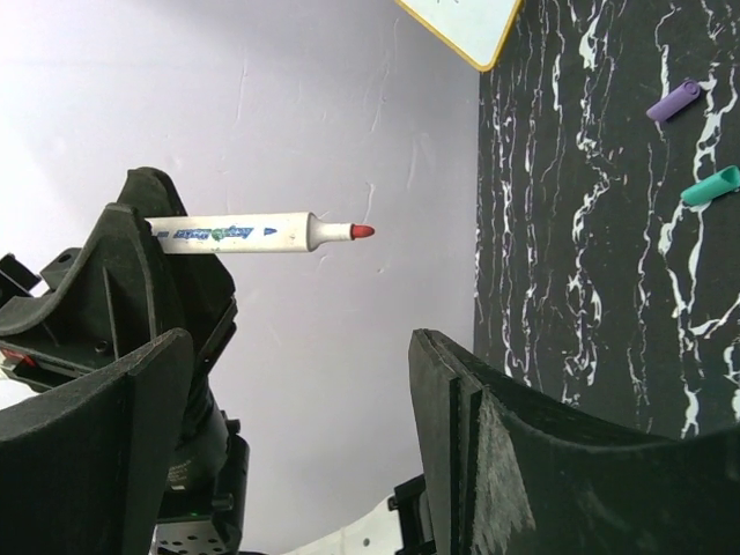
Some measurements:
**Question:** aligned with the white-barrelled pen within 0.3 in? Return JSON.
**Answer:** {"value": false}

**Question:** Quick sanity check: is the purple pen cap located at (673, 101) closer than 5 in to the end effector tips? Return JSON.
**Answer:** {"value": false}

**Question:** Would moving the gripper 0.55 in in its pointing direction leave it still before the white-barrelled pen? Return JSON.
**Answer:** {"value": true}

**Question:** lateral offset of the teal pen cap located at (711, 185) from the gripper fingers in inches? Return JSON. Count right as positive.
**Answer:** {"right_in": 8.9}

